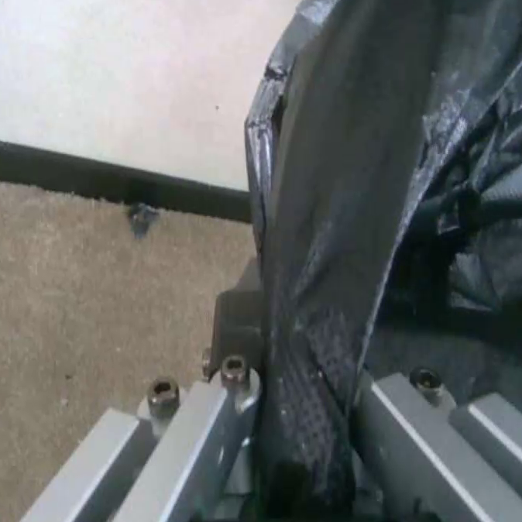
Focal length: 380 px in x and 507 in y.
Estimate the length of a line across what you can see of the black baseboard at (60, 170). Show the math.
Physical size ≈ 4.9 cm
Edges: (56, 190), (64, 154)
Size in the image = √((64 - 56)² + (190 - 154)²) = 37 px
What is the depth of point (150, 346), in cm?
50.9
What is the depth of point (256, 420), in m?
0.097
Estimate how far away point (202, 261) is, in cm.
59.1
